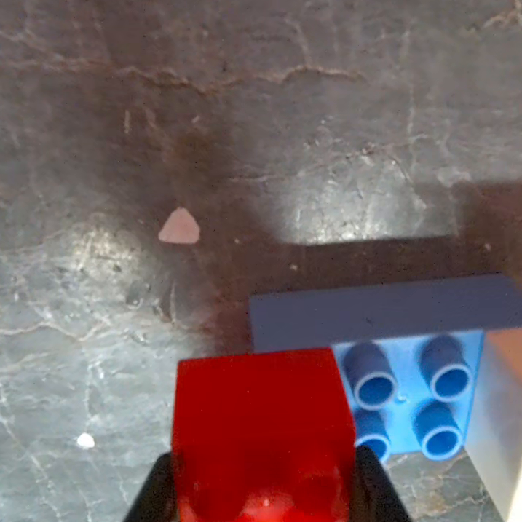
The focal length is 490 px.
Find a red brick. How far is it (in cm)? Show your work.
Pixel: (263, 413)
Edge pixels: (175, 475), (353, 461)
Apparent span = sqrt((353 - 175)^2 + (475 - 461)^2) = 179 px
Real span ≈ 3.0 cm
Depth = focal length * real span / apparent span = 490 * 3.0 / 179 = 8.2 cm
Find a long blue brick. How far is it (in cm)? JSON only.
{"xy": [401, 391], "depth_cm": 10.6}
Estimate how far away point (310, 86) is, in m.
0.099
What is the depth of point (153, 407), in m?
0.127
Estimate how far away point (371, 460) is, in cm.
9.0
